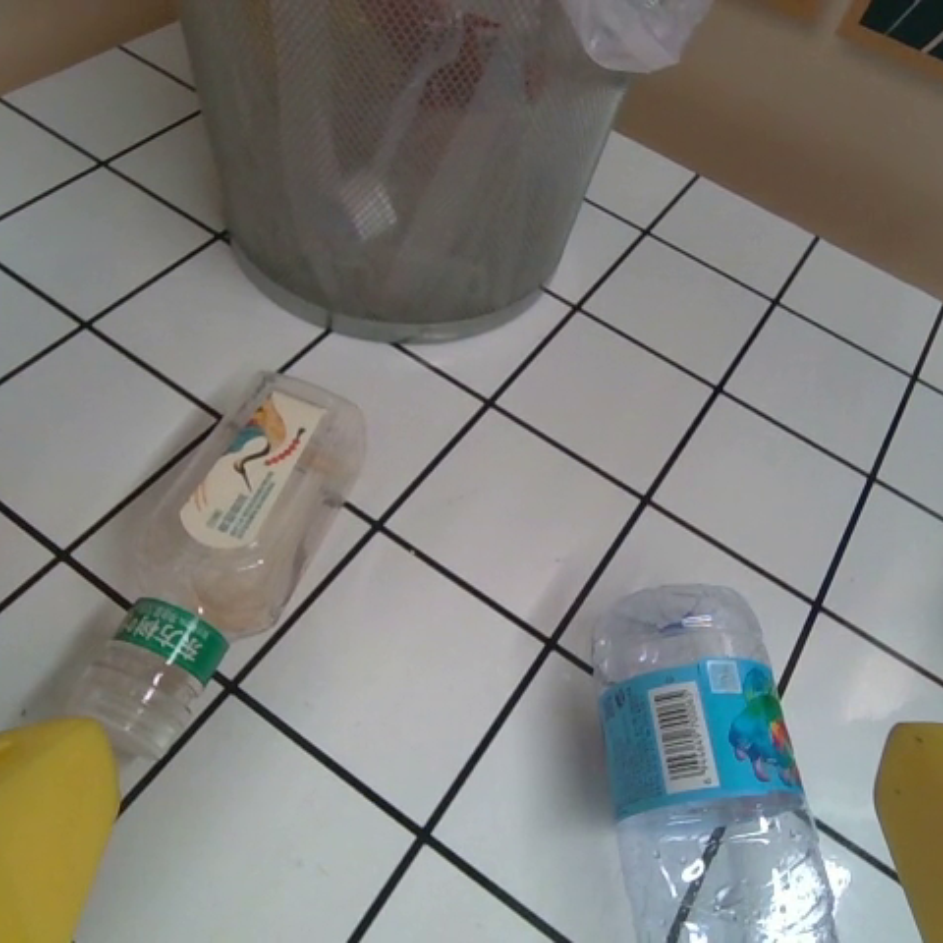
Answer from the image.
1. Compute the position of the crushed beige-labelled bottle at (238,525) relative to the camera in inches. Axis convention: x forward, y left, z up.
[11.9, 3.8, -0.8]
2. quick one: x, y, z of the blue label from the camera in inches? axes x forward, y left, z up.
[10.8, -2.9, -3.6]
